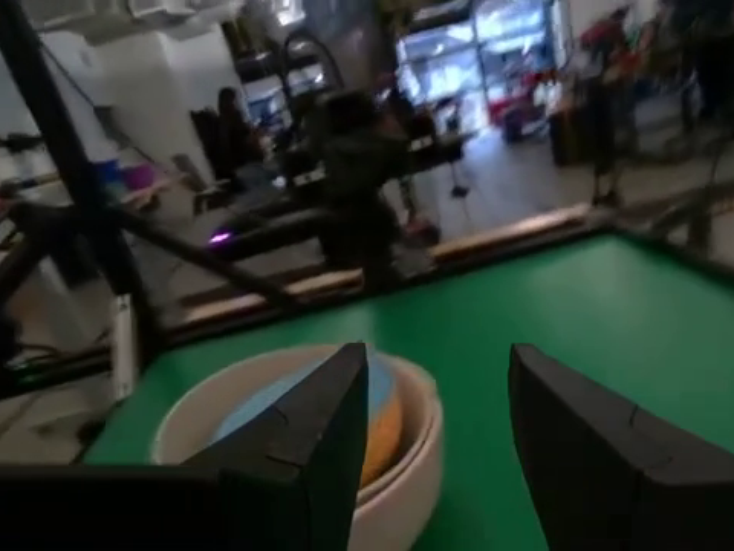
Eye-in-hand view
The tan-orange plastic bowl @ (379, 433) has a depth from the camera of 0.278 metres.
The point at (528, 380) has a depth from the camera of 0.090 metres.
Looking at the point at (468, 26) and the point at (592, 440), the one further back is the point at (468, 26).
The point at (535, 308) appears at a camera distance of 0.589 metres.
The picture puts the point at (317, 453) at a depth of 0.064 metres.
